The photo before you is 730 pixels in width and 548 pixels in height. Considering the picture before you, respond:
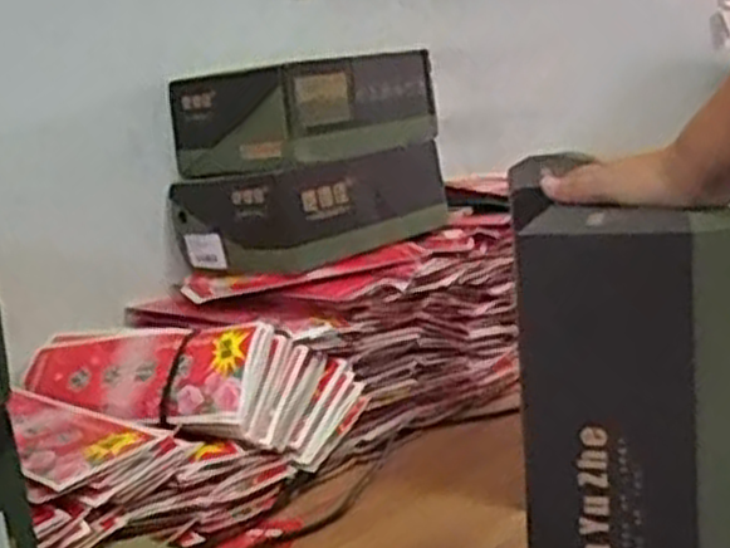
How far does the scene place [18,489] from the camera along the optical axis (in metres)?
0.75

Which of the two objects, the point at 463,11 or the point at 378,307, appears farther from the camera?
the point at 463,11

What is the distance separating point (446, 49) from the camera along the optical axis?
1.77m

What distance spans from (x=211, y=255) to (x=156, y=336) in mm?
184

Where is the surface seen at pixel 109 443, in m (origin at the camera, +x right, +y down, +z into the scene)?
(-0.237, 0.157, 0.910)

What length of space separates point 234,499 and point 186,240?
0.39 meters

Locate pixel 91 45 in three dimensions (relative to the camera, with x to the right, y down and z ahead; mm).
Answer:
(-348, -290, 1223)

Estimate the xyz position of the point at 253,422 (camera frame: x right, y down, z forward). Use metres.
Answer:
(-0.115, 0.153, 1.014)

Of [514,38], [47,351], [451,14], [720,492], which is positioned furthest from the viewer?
[514,38]

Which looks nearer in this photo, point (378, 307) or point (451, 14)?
point (378, 307)

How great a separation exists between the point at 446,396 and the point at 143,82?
57.7 centimetres

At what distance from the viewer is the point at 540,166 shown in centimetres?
112.0

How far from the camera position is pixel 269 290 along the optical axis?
3.849 feet

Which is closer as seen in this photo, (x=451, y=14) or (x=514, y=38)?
(x=451, y=14)

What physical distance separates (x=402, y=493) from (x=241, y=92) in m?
0.52

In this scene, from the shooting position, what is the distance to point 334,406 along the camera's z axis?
3.641 ft

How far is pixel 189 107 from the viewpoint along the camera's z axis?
126.8 centimetres

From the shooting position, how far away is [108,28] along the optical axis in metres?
1.25

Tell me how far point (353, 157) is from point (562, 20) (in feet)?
3.90

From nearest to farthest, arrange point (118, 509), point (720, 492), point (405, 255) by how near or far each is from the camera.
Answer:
point (720, 492) < point (118, 509) < point (405, 255)

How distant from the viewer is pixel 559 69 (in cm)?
225.2

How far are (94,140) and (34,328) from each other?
0.24m

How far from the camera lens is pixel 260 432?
3.346 feet
